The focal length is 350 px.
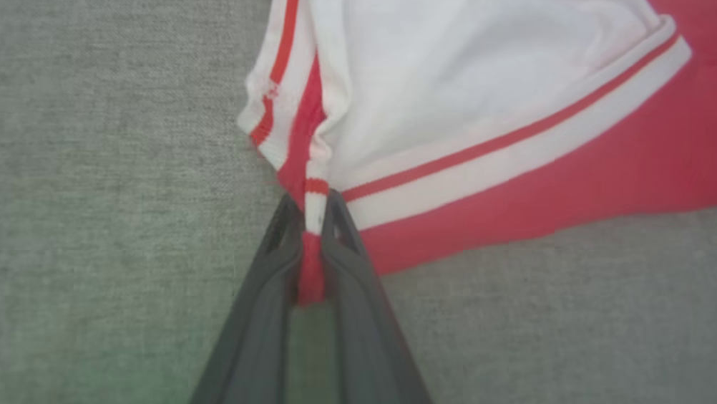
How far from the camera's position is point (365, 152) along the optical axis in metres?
0.103

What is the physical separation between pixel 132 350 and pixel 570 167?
14.1cm

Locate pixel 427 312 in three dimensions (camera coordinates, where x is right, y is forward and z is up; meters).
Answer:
(0.020, 0.109, -0.033)

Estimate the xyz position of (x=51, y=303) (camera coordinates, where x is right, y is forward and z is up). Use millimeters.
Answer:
(-81, 85, -27)

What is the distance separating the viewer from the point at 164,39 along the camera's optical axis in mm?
107

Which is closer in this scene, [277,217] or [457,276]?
[277,217]

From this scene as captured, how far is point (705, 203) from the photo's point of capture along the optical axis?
0.441 ft

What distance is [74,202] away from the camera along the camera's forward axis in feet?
0.297

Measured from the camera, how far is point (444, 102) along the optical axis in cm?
10.7

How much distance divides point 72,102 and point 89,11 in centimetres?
3.6

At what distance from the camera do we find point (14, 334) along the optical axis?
8.2cm

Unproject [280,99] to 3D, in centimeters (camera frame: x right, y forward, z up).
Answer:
(-2.4, 10.5, 3.2)

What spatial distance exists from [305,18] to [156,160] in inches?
2.59

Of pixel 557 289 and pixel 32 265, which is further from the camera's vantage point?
pixel 557 289

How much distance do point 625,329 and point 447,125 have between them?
3.47 inches

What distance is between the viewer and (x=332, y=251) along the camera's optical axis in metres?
0.079

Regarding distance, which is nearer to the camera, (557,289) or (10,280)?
(10,280)

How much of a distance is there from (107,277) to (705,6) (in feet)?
0.825

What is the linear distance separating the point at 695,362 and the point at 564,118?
0.305 ft

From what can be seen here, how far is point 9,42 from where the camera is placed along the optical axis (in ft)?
0.315

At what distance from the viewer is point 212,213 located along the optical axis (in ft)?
0.322
